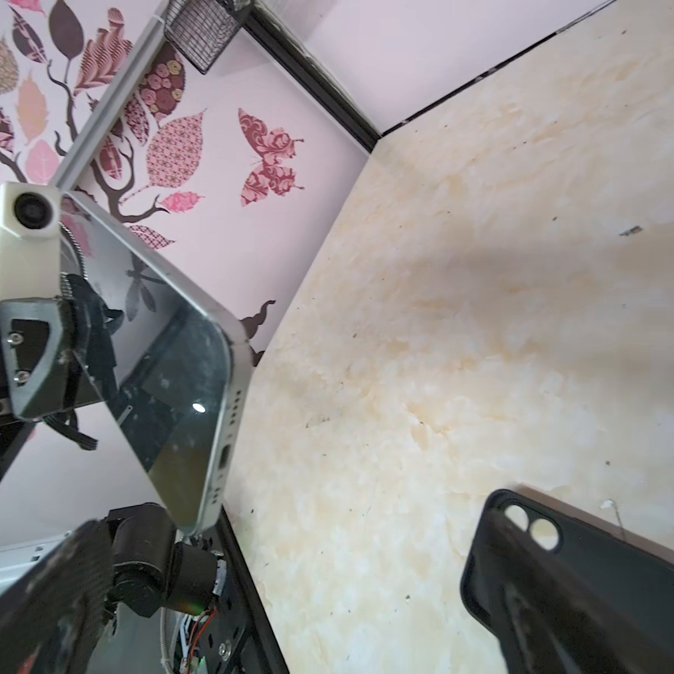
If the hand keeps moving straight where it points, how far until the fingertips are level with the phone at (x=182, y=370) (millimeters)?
33
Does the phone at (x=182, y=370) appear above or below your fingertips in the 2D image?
above
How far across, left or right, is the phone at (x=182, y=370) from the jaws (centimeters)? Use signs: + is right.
-3.1
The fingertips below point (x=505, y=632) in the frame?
no
